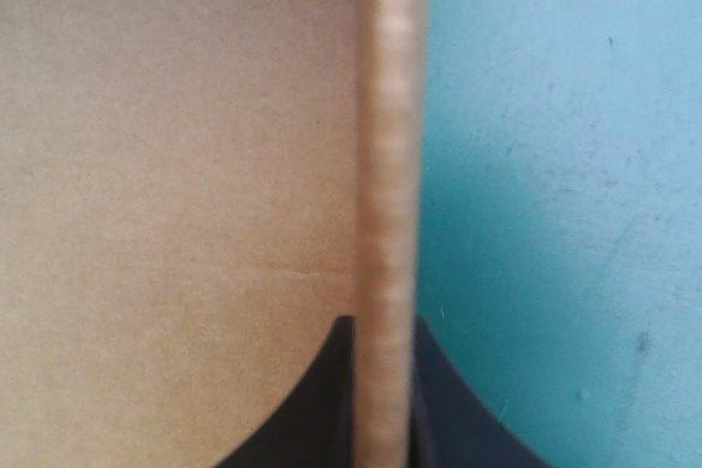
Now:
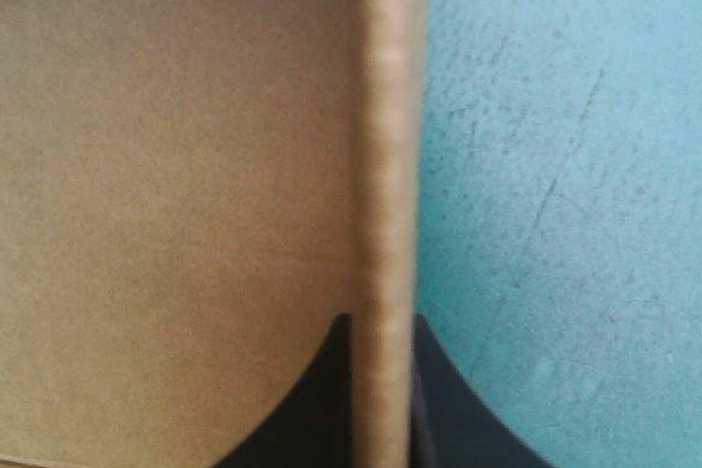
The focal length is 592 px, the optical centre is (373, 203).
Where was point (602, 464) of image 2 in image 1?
hidden
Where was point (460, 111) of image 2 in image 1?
hidden
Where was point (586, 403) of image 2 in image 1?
hidden
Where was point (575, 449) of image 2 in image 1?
hidden
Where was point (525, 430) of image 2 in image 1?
hidden
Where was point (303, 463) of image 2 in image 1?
on the gripper
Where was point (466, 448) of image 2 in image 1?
on the gripper
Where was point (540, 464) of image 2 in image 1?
on the gripper
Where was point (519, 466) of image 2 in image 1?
on the gripper
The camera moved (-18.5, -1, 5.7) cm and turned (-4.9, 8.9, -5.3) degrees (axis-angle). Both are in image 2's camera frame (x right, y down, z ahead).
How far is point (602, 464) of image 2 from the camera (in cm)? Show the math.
Same point in image 1: hidden, so can't triangulate
Depth by eye ≈ 26.1 cm
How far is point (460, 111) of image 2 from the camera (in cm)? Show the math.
Same point in image 1: hidden, so can't triangulate
Depth by eye ≈ 27.4 cm
